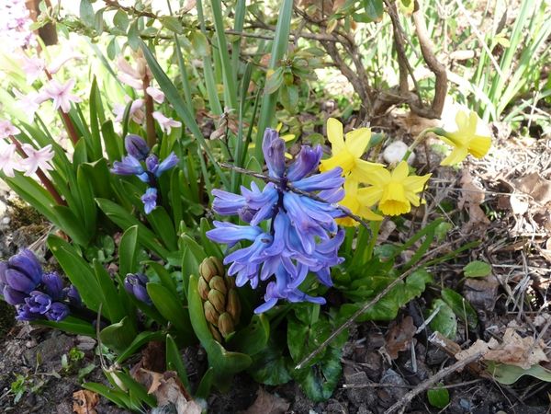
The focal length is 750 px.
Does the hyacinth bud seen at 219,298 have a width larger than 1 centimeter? Yes.
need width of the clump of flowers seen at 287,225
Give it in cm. 10.2 centimeters.
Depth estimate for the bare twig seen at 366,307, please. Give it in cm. 55.4 centimeters.
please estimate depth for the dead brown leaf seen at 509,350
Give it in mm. 565 millimeters.
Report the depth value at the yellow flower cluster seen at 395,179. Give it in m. 0.496 meters.
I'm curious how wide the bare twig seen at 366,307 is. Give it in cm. 0.3 centimeters.
